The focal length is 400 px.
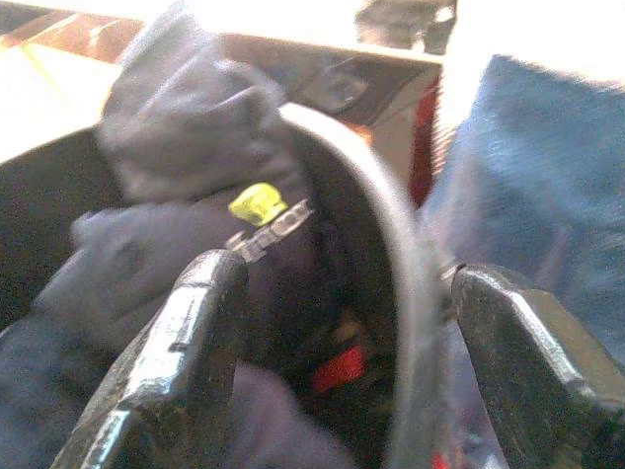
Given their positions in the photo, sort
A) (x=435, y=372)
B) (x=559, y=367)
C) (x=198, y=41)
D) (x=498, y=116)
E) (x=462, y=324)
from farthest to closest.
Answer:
(x=498, y=116), (x=198, y=41), (x=435, y=372), (x=462, y=324), (x=559, y=367)

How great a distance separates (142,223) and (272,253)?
61 millimetres

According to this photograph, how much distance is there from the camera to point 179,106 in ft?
0.673

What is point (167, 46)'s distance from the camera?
21.5 cm

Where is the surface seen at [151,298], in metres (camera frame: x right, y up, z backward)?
(-0.067, -0.027, -0.169)

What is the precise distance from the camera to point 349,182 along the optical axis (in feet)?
0.654

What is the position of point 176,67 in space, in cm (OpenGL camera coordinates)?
(-7.1, 8.7, -21.1)

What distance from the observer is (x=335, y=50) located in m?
0.415

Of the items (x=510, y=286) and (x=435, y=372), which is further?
(x=435, y=372)

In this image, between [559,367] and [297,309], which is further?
[297,309]

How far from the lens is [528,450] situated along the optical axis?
69mm

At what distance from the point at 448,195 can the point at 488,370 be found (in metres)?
0.305

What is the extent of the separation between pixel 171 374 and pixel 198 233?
13.2cm

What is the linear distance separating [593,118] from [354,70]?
26.6cm

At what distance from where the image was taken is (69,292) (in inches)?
6.67

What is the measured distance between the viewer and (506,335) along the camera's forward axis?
0.075 meters

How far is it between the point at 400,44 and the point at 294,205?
0.247 metres

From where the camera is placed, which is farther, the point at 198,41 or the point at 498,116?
the point at 498,116

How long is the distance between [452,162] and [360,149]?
0.195m

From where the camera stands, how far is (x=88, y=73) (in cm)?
76.6

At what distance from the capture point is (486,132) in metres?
0.283

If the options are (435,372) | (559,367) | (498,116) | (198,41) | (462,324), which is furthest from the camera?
(498,116)

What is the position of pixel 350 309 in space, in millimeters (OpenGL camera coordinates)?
(23, -47, -255)
